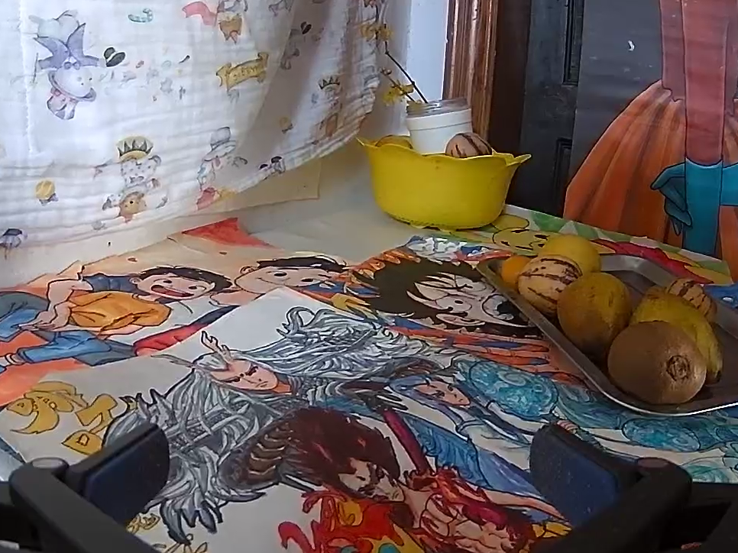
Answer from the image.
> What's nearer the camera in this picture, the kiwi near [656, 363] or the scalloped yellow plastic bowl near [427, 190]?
the kiwi
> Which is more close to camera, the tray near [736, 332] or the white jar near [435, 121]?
the tray
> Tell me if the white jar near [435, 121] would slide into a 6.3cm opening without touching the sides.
no
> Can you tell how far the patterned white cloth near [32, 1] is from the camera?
29.6cm
